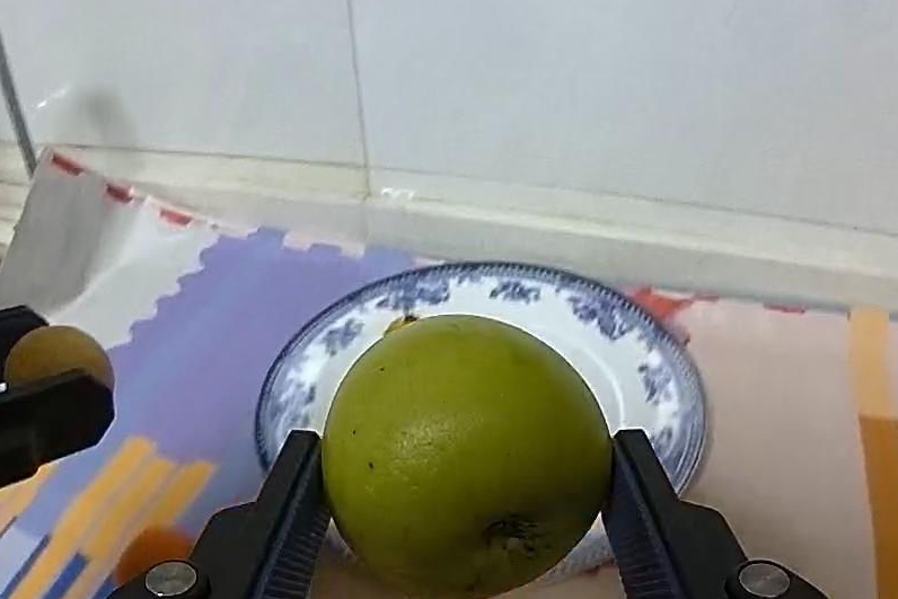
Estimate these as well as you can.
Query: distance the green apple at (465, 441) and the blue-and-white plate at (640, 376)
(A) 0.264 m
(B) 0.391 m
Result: A
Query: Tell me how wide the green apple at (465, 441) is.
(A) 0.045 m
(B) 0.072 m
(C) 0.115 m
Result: A
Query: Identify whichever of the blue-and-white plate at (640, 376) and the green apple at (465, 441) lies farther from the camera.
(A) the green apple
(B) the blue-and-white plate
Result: B
